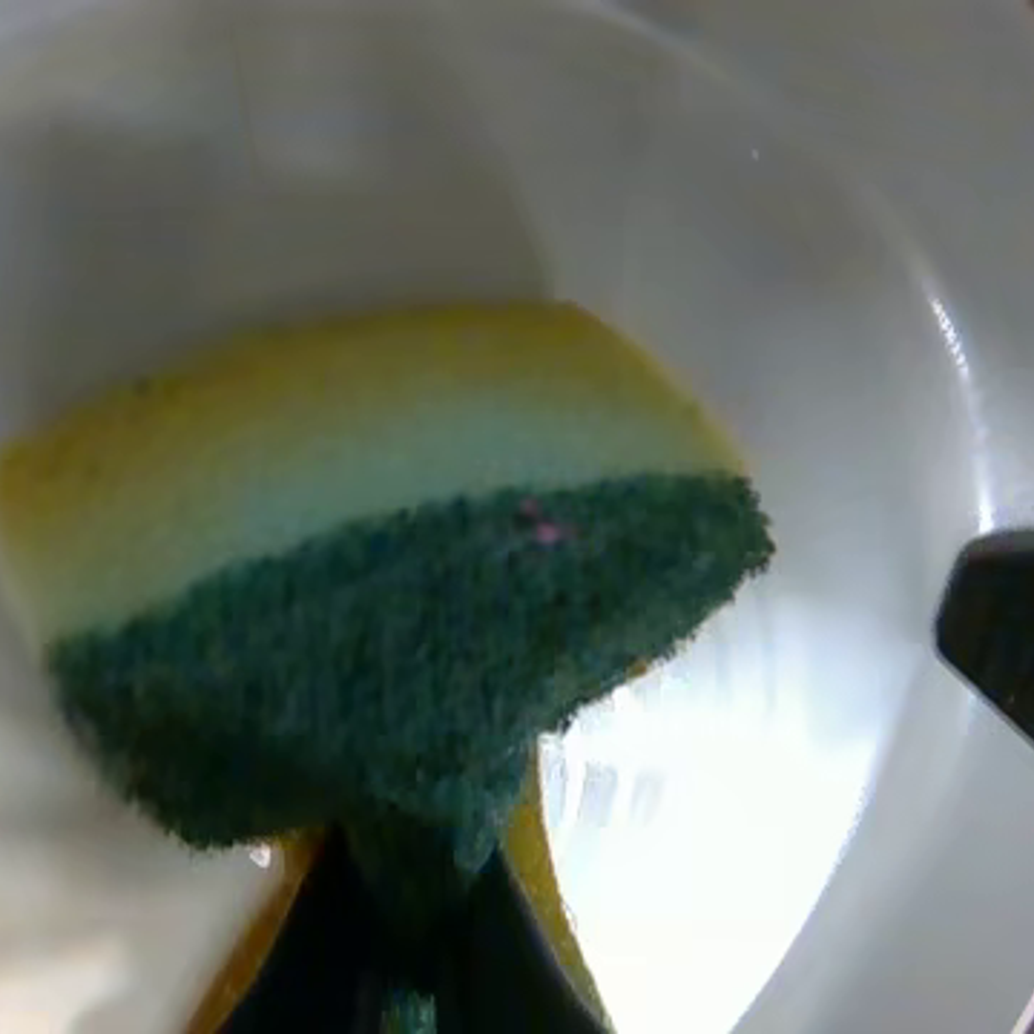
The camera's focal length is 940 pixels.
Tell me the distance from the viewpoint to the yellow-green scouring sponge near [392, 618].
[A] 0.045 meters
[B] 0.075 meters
[B]

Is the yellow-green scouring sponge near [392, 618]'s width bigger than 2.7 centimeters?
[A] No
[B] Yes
[B]

